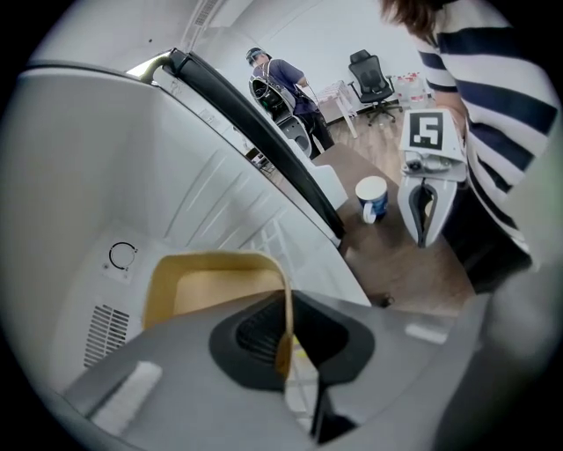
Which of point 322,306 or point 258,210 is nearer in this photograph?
point 322,306

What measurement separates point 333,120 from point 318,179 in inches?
124.34

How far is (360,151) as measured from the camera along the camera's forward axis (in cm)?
160.3

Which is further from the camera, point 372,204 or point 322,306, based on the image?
point 372,204

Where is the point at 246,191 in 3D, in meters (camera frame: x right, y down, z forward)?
(-0.052, -0.046, 0.180)

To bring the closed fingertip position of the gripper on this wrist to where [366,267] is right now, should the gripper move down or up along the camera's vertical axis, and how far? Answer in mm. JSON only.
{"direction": "down", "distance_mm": 50}

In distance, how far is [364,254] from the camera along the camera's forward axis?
0.30m

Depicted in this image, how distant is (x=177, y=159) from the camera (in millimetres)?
126

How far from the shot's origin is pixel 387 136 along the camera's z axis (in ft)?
4.64

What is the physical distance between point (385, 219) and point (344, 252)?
142 mm

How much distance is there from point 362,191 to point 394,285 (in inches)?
8.88

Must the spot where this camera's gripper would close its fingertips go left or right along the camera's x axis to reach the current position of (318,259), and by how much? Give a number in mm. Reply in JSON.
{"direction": "right", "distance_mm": 76}

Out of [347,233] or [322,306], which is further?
[347,233]

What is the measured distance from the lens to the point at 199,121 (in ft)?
0.37

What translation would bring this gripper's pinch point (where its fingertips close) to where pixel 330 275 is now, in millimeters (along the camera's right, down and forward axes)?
(96, 61, 168)

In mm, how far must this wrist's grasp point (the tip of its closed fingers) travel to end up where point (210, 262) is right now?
92

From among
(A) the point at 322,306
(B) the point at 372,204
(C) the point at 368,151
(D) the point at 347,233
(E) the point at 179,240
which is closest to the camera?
(A) the point at 322,306

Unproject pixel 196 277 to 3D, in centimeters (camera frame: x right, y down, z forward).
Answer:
(-10.8, 6.5, 14.1)

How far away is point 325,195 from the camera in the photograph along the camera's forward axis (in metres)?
0.27

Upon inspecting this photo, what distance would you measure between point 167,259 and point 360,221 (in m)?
0.43

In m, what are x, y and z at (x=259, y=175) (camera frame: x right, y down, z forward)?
(-0.034, -0.067, 0.175)

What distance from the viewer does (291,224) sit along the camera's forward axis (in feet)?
0.80

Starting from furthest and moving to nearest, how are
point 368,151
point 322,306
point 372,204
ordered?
point 368,151 → point 372,204 → point 322,306

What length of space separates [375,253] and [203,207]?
0.37 meters

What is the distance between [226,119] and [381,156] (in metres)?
1.92

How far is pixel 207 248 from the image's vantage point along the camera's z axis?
0.23m

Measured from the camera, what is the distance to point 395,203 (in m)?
0.30
